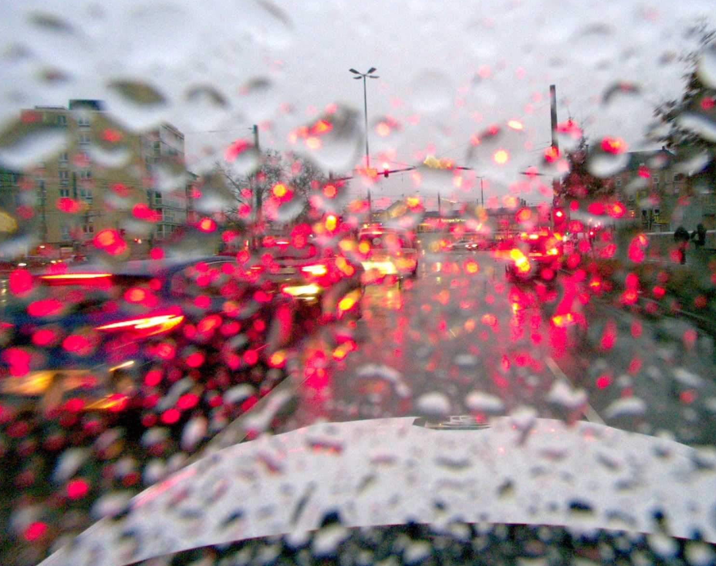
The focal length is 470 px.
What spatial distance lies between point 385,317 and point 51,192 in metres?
76.5

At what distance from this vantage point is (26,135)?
77003 millimetres

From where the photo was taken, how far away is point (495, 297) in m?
16.8

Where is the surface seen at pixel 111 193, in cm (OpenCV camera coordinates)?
(-3614, -1370, 7802)

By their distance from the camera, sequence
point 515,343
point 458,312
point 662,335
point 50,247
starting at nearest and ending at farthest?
point 662,335
point 458,312
point 515,343
point 50,247

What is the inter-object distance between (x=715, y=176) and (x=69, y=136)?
87132 millimetres

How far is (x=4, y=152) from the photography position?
77.4 m

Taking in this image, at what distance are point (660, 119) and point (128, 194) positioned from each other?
3203 inches

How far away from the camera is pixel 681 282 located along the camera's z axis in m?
10.3

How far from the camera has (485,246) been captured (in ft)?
55.7

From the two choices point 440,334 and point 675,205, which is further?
point 675,205

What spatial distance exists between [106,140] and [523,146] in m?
70.2

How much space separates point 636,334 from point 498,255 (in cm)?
1029

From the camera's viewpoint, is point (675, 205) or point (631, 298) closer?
point (631, 298)

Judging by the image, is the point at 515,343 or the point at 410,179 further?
the point at 410,179

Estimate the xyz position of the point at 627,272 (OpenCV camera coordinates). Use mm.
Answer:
(7565, -257, 12002)

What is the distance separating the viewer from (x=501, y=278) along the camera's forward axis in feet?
55.5

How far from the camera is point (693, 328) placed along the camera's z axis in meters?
6.90

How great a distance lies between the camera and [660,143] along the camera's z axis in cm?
830

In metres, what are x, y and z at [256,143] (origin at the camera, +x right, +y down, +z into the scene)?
(-4.63, -6.63, 23.16)

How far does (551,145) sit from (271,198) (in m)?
17.1

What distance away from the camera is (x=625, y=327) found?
728 centimetres

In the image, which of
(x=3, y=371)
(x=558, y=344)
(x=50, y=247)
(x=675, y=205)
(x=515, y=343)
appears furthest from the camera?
(x=50, y=247)
